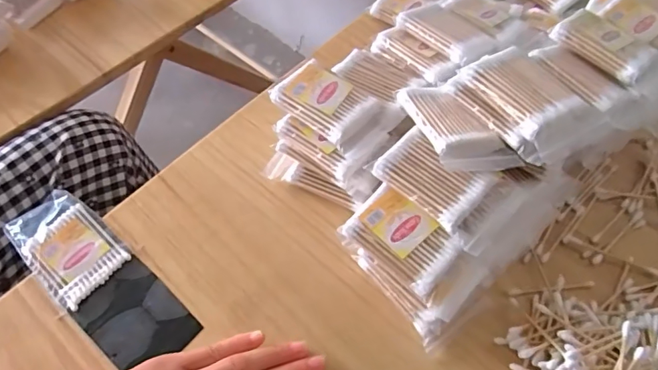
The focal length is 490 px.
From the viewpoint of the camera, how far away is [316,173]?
0.420 m

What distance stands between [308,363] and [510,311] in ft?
0.526

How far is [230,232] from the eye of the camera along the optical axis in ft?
1.312

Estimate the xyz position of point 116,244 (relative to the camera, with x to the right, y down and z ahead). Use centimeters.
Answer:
(-17.0, 4.8, 38.1)

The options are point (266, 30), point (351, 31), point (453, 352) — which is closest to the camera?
point (453, 352)

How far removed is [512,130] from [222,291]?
24.4 cm

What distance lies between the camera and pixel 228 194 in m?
0.417

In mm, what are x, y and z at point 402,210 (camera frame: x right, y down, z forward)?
(51, 18, 347)

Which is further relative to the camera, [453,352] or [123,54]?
[123,54]

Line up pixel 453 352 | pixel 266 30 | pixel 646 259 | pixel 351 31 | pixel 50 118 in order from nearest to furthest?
pixel 453 352 < pixel 646 259 < pixel 50 118 < pixel 351 31 < pixel 266 30

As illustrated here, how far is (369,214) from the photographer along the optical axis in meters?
0.344

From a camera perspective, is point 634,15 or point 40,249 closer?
point 40,249

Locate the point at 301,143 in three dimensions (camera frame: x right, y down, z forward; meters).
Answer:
(-0.022, -0.033, 0.385)

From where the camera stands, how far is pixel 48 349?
341 millimetres

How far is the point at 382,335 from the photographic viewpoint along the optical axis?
1.192 ft

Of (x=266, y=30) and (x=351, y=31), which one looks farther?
(x=266, y=30)

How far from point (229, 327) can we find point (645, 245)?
0.347 meters

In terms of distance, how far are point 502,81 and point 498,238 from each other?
0.362 ft

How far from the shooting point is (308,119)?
37.4 centimetres

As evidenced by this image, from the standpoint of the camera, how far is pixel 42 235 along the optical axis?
1.242 feet

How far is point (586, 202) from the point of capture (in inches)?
17.28

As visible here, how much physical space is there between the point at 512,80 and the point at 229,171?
0.239 metres

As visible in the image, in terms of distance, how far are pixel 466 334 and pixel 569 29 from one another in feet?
0.828
